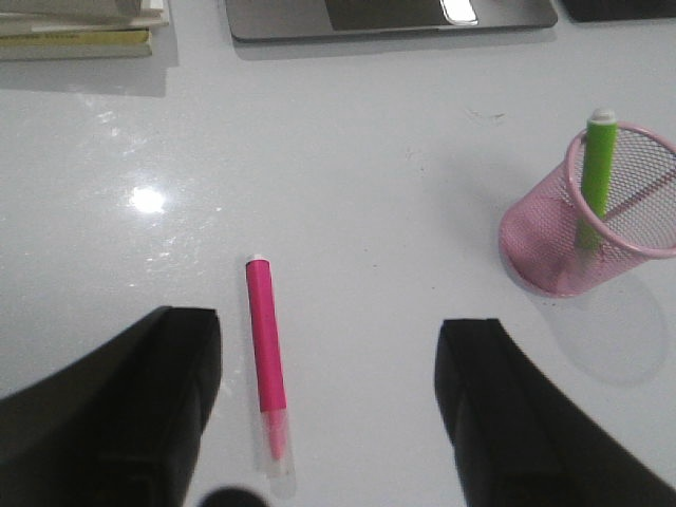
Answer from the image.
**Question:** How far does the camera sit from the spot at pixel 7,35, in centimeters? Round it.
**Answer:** Around 37 cm

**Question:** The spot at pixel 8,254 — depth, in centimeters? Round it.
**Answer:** Around 33 cm

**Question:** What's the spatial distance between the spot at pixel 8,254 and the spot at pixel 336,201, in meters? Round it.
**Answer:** Around 0.21 m

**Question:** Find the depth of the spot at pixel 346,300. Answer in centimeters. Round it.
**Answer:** Around 35 cm

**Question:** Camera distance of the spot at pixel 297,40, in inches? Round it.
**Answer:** Around 17 in

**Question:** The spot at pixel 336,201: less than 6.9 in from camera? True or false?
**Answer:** False

